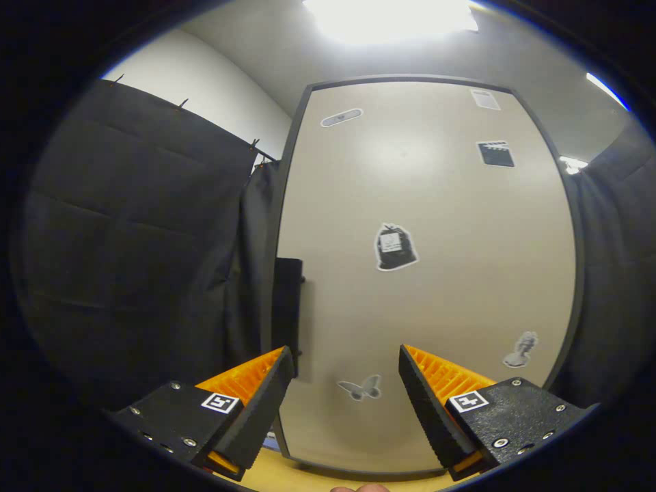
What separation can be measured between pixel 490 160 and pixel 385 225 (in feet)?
0.564

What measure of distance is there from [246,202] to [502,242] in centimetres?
109.6

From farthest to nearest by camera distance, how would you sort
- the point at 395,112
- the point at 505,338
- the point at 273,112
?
the point at 273,112 → the point at 395,112 → the point at 505,338

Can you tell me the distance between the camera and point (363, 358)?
203 millimetres

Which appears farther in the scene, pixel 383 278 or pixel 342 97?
pixel 342 97

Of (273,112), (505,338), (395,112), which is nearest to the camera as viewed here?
(505,338)

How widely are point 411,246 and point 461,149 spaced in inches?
6.24

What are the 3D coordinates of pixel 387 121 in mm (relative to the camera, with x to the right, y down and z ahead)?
(78, -199, 249)

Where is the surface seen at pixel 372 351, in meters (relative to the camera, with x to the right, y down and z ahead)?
(0.045, 0.127, 0.202)

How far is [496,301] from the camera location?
0.546 feet

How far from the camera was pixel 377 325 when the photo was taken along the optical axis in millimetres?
205

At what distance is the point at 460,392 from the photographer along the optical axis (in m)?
0.066

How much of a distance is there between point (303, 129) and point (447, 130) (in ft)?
0.700

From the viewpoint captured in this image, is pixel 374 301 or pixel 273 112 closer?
pixel 374 301

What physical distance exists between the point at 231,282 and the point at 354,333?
82.8 centimetres

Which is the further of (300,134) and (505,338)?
(300,134)

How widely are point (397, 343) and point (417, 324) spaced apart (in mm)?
31

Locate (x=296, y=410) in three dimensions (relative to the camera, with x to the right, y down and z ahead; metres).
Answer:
(-0.050, 0.254, 0.213)

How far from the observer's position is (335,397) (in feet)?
0.664

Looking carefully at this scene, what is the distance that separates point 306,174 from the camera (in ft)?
0.879

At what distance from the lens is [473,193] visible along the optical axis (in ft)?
0.638

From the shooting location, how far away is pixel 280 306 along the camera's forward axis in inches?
8.05

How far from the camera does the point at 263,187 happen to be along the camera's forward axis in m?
1.073
